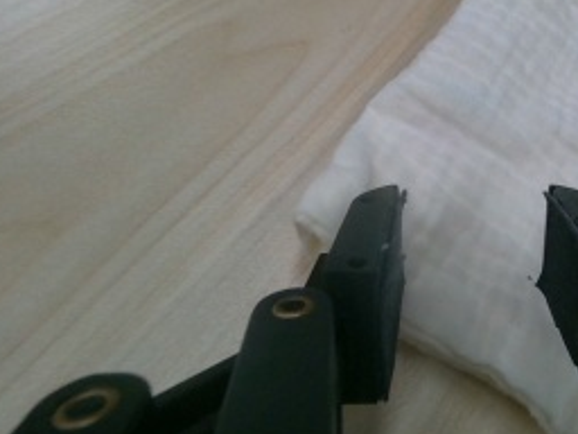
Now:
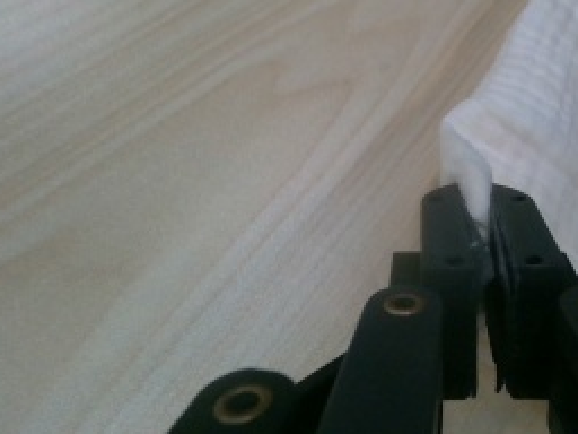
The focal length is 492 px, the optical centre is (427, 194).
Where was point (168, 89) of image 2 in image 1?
[115, 48]
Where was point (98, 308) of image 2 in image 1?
[22, 261]
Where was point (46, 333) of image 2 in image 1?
out of view
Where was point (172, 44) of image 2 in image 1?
[124, 5]
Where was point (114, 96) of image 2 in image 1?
[58, 54]
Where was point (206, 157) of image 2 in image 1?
[149, 114]
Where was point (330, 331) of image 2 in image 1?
[265, 289]
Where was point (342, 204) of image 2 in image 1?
[288, 163]
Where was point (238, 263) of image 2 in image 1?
[172, 219]
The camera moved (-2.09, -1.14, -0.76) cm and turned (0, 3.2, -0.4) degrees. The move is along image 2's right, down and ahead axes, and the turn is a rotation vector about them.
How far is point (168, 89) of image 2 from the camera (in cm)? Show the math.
In image 1: (115, 48)
Lens distortion: small
With the camera's turn undone = (115, 48) rotated by (0, -3.2, 0.4) degrees = (76, 40)
Disparity in x = 76 - 168 = -92 px
Pixels from centre = 76 - 427 = -351 px
Depth = (focal length × move right - pixels from centre × move ahead) / disparity = (492 × (-2.09) - (-351) × (-0.76)) / (-92) = (-1028.28 - 266.76) / (-92) = -1295.04 / (-92) = 14.1 cm
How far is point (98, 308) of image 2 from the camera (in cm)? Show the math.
In image 1: (22, 261)
Lens distortion: small
With the camera's turn undone = (22, 261) rotated by (0, -3.2, 0.4) degrees = (-27, 261)
Disparity in x = -27 - 98 = -125 px
Pixels from centre = -27 - 427 = -454 px
Depth = (focal length × move right - pixels from centre × move ahead) / disparity = (492 × (-2.09) - (-454) × (-0.76)) / (-125) = (-1028.28 - 345.04) / (-125) = -1373.32 / (-125) = 11.0 cm
